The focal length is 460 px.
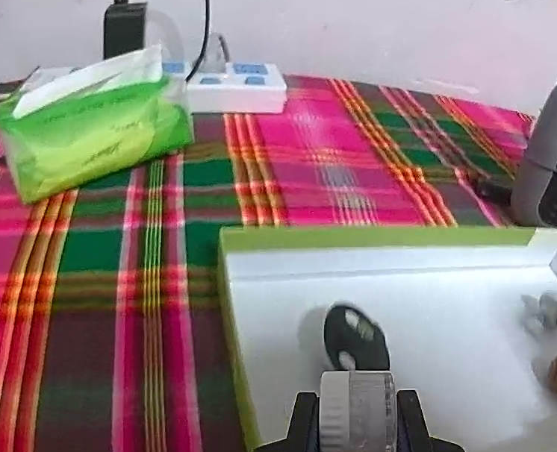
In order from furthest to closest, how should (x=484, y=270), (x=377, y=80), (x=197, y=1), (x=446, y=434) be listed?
(x=377, y=80) > (x=197, y=1) > (x=484, y=270) > (x=446, y=434)

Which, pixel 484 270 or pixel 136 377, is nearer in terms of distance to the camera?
pixel 136 377

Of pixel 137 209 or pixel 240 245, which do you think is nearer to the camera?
pixel 240 245

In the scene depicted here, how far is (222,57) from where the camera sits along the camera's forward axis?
17.11 inches

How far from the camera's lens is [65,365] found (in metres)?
0.194

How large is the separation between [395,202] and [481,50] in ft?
1.184

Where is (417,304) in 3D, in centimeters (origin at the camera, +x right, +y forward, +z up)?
(7.8, 24.8, -4.4)

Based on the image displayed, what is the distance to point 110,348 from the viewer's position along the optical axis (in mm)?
204

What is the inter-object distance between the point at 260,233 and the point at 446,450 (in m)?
0.158

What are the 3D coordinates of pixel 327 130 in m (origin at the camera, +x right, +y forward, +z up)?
(0.043, 0.416, 0.088)

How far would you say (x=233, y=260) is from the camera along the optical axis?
0.235 meters

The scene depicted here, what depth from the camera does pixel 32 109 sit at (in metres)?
0.275

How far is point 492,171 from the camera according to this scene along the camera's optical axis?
0.413 meters

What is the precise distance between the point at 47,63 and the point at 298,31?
313 millimetres

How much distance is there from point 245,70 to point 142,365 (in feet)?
1.064

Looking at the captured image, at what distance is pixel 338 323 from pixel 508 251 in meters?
0.149

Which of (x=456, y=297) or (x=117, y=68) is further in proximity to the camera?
(x=117, y=68)

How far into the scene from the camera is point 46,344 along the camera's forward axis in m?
0.200

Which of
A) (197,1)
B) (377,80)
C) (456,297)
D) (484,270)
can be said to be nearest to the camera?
(456,297)

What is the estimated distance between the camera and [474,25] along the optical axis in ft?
1.722

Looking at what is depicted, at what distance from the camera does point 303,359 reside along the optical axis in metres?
0.212

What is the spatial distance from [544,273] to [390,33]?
37.3 cm

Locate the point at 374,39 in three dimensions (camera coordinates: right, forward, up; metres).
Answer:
(0.111, 0.537, 0.237)
